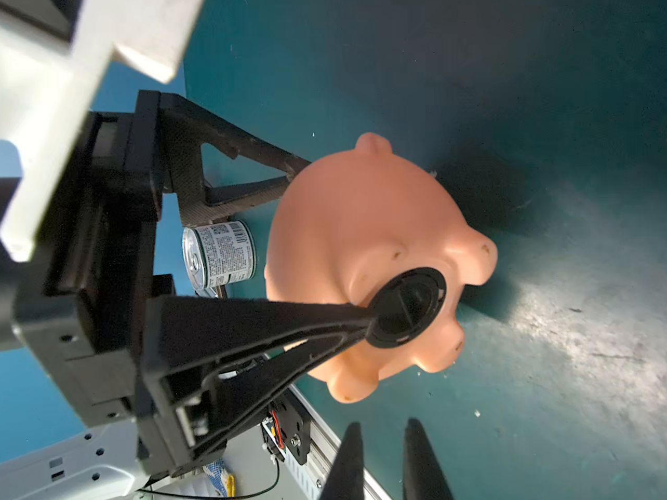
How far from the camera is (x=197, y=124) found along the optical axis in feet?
0.591

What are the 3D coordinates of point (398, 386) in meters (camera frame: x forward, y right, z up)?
(0.263, 0.051, -0.098)

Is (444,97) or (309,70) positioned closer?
(444,97)

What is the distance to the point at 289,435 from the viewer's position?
1.399ft

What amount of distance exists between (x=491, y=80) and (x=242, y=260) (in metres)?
0.342

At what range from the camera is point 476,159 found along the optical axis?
0.600ft

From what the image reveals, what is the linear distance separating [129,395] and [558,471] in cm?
20.2

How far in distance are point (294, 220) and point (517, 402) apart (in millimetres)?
153

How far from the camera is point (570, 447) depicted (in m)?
0.163

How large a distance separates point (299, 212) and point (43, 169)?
81mm

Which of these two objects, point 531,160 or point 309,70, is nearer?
point 531,160

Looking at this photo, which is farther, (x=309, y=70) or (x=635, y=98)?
(x=309, y=70)

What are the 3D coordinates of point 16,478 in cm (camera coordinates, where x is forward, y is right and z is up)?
(32.0, -25.8, -17.6)

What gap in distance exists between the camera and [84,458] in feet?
1.112

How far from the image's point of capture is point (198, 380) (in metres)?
0.120

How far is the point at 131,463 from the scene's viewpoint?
1.144 feet

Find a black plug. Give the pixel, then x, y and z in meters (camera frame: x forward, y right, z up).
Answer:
[407,307], at (0.150, 0.033, -0.023)

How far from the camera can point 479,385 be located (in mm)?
203
